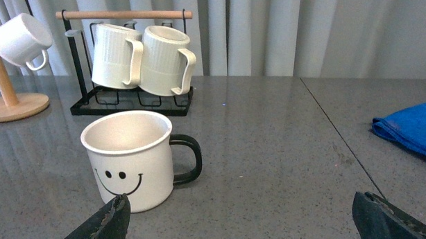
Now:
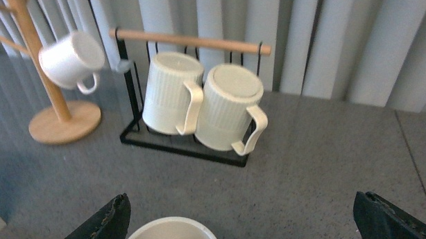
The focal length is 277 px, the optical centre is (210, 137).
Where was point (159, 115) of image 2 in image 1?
[107, 71]
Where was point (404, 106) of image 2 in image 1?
[306, 74]
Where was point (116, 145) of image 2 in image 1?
[67, 116]
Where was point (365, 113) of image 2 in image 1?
[278, 80]
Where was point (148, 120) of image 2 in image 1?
[98, 78]
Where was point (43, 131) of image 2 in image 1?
out of view
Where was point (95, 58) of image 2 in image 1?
[43, 36]
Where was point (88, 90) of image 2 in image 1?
[36, 68]
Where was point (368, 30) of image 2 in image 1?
[267, 15]
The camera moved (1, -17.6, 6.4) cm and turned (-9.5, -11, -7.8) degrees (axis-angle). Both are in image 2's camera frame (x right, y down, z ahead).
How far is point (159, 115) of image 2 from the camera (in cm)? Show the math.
Match in image 1: (107, 71)
Lens distortion: small
Without the rotation = (107, 71) rotated by (9.5, 11, 7.8) degrees = (173, 14)
Shift in y = 14 - 115 = -101 px
Pixels from centre = 14 - 137 = -123 px
Depth = (focal length * move down - pixels from centre * move ahead) / shift = (277 * (-17.6) - (-123) * 6.4) / (-101) = (-4875.2 - (-787.2)) / (-101) = -4088 / (-101) = 40.5 cm
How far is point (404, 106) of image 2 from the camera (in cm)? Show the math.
Match in image 1: (306, 74)
Lens distortion: small
Without the rotation = (306, 74) rotated by (9.5, 11, 7.8) degrees = (391, 34)
Shift in y = 34 - 106 = -72 px
Pixels from centre = 34 - 137 = -103 px
Depth = (focal length * move down - pixels from centre * move ahead) / shift = (277 * (-17.6) - (-103) * 6.4) / (-72) = (-4875.2 - (-659.2)) / (-72) = -4216 / (-72) = 58.6 cm
